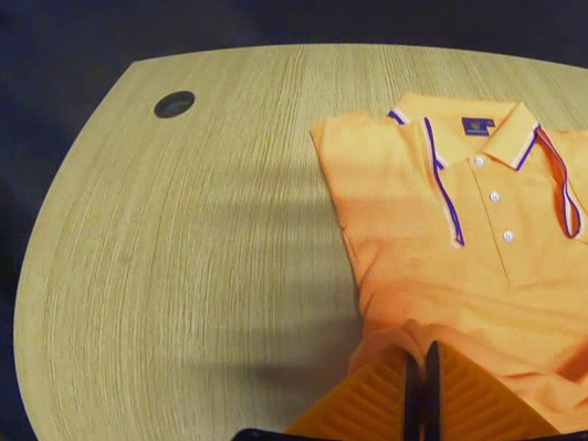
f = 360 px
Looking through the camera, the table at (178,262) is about 30.1 cm away.
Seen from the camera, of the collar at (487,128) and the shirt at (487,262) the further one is the collar.
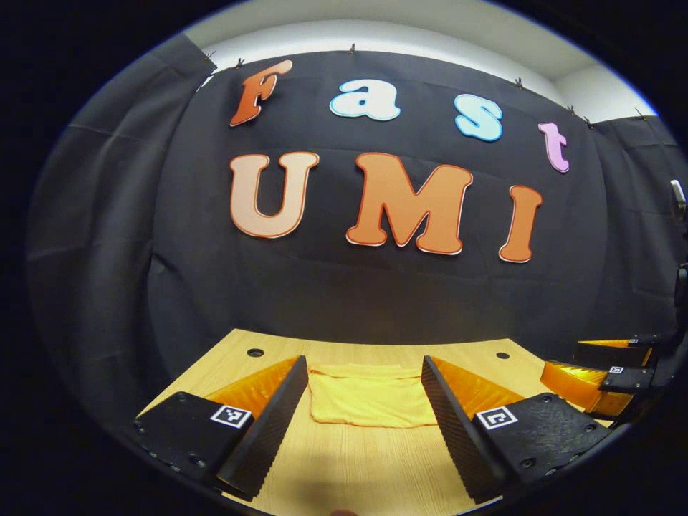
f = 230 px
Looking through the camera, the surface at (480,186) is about 64.6 cm away.
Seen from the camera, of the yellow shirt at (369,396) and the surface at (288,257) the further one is the surface at (288,257).
